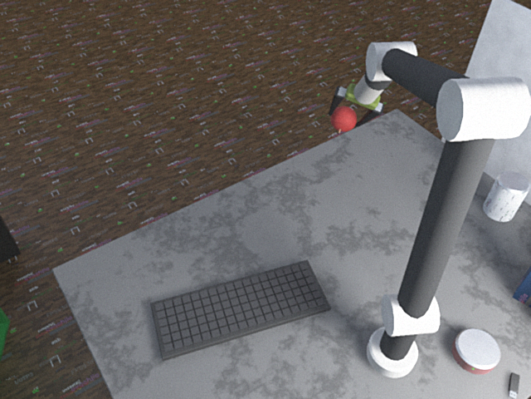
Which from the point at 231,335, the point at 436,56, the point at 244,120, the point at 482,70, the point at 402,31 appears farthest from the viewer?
the point at 402,31

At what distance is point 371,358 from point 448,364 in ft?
0.52

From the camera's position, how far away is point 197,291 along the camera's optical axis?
41.81 inches

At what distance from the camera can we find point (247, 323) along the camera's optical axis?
101.2 centimetres

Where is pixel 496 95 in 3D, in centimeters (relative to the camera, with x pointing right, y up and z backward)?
(25.7, 11.6, -55.3)

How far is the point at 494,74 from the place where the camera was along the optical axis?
1.58m

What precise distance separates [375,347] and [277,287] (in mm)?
238

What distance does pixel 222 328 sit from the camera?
39.39 inches

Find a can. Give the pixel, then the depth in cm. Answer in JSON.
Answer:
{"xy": [475, 351], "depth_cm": 95.9}

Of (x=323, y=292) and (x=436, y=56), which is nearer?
(x=323, y=292)

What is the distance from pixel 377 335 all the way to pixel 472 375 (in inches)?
7.74

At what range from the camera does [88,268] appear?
3.649 ft

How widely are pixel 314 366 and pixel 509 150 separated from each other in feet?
3.61

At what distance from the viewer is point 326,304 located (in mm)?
1046

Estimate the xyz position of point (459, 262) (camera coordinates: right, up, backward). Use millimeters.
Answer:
(447, -144, -1143)

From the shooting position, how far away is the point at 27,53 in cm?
335.5

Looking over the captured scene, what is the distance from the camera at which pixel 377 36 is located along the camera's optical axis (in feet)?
11.80

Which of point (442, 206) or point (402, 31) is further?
point (402, 31)

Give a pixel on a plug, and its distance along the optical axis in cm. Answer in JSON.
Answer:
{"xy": [513, 385], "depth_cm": 94.1}
